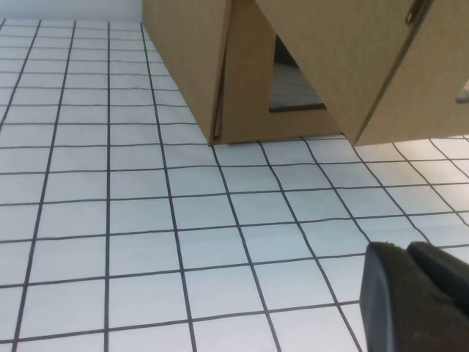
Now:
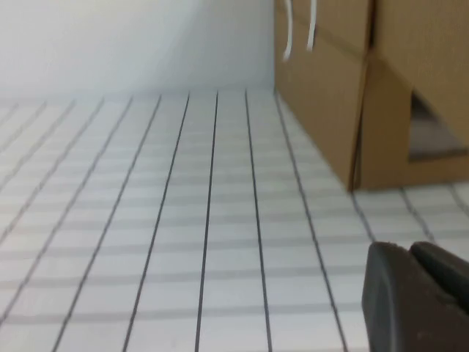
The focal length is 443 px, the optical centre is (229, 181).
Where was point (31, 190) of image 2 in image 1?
out of view
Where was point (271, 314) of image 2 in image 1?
[112, 283]
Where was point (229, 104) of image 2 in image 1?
[87, 33]
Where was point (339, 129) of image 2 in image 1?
[202, 75]
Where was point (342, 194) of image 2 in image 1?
[203, 145]
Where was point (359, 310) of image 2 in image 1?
[207, 272]
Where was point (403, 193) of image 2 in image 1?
[261, 146]
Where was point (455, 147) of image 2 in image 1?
[314, 102]
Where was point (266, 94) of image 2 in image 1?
[132, 26]
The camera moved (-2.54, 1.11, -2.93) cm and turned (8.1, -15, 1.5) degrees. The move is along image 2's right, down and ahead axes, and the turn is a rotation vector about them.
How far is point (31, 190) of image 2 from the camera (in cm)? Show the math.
In image 1: out of view, so can't triangulate
Estimated depth ≈ 45.4 cm
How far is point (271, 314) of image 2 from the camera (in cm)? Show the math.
In image 1: (112, 283)
Lens distortion: small
With the camera's turn undone = (112, 283) rotated by (-8.1, 15, -1.5) degrees = (232, 349)
Disparity in x = 232 - 271 = -39 px
Pixels from centre = 232 - 229 = 3 px
Depth = (focal length * move right - pixels from centre * move ahead) / disparity = (443 * (-2.54) - 3 * (-2.93)) / (-39) = (-1125.22 - (-8.79)) / (-39) = -1116.43 / (-39) = 28.6 cm
